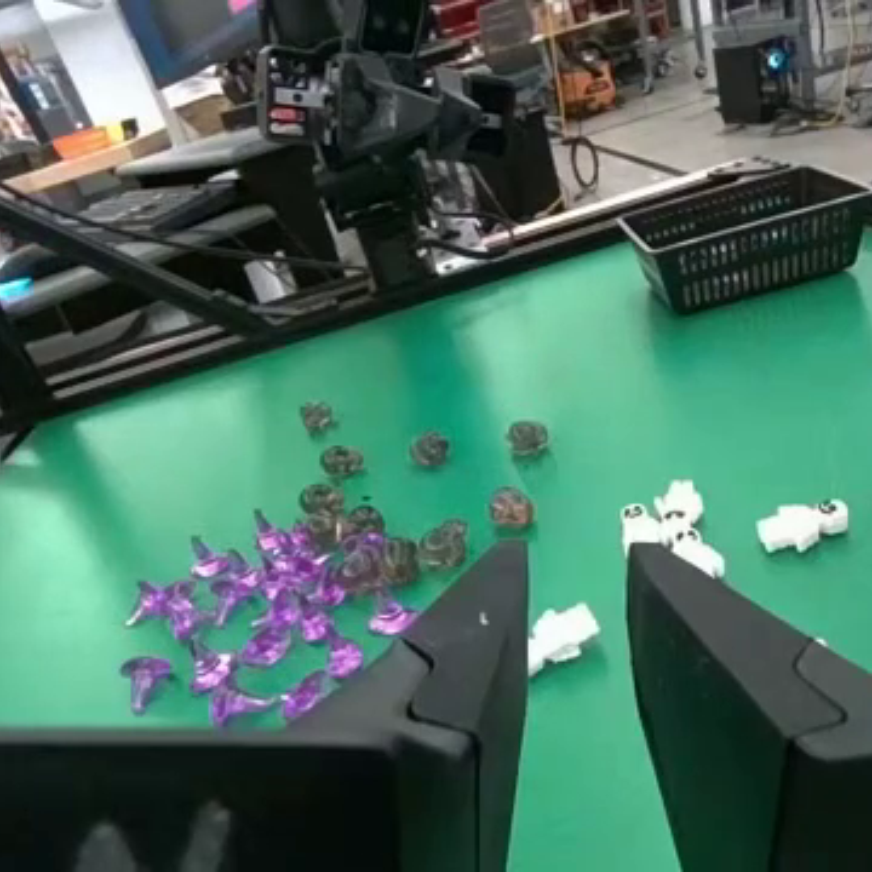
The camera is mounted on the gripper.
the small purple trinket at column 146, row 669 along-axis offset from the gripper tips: 20.2 centimeters
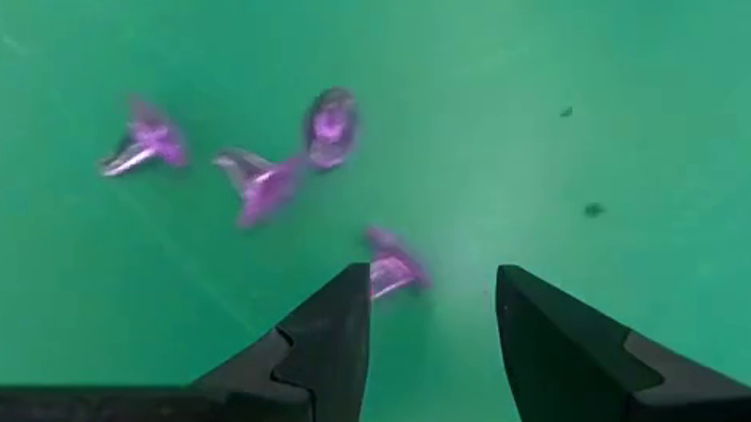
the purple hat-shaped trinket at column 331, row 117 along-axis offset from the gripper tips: 5.4 centimeters
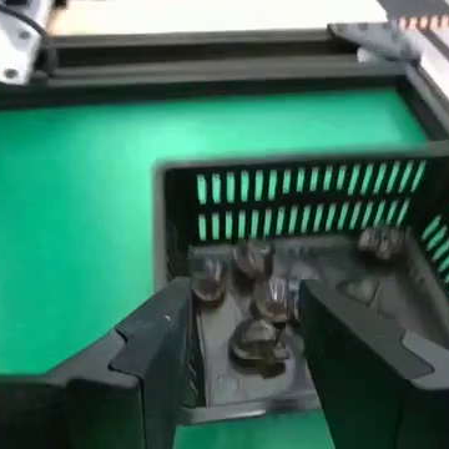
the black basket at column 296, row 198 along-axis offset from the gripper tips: 12.0 centimeters
